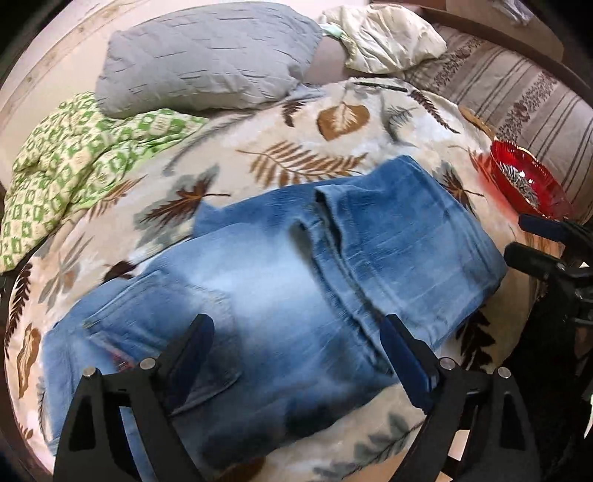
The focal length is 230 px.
Input: Distance, the leaf-print blanket at pixel column 259, row 148 to the spot at pixel column 407, row 236 in millimeters? Format: JSON
Output: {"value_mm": 260}
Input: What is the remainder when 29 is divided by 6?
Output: The remainder is 5
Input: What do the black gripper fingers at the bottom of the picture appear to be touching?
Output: The fingers appear to be resting against a blue denim garment.
Input: Could you estimate how far the spot at pixel column 450, row 202 is from the camera in millimeters? Format: JSON
Output: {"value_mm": 182}
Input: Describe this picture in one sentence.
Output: Black robot grippers reach over blue jeans lying on a leaf-patterned cover, with a grey pillow, a green and white cloth and a red dish around them.
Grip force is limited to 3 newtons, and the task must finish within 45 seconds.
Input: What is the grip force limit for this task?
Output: The grip force limit is 3 newtons.
Input: Which is nearer to the camera, would you say: the spot at pixel column 268, row 231 or the spot at pixel column 214, row 162? Format: JSON
Output: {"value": "spot at pixel column 268, row 231"}
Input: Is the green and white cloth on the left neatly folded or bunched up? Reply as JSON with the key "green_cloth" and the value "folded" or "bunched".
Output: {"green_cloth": "bunched"}
Input: I'm trying to figure out if the spot at pixel column 407, row 236 or the leaf-print blanket at pixel column 259, row 148 is closer to the camera. Which? Format: JSON
Output: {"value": "spot at pixel column 407, row 236"}
